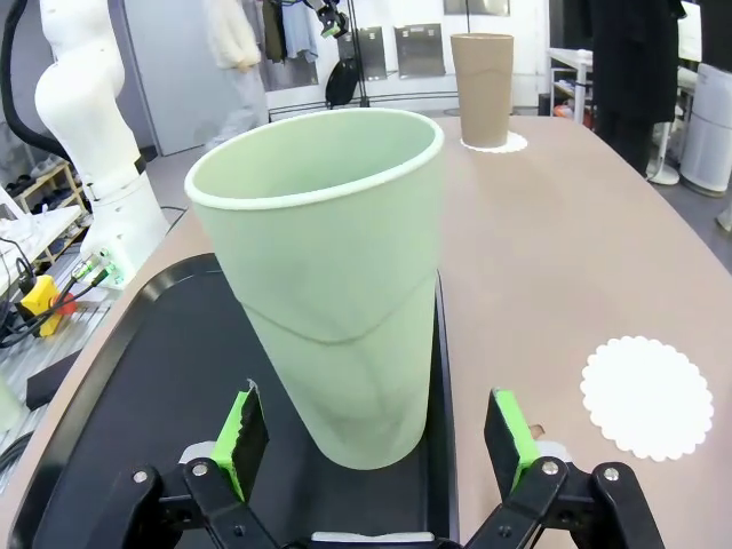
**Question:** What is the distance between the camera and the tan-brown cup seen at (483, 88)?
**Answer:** 0.482 m.

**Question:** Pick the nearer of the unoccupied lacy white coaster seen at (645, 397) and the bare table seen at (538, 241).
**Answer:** The unoccupied lacy white coaster sits closer.

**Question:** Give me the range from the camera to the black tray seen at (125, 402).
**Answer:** Looks like 0.255 m.

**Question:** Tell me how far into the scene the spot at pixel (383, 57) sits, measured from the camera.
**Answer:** About 3.331 m from the camera.

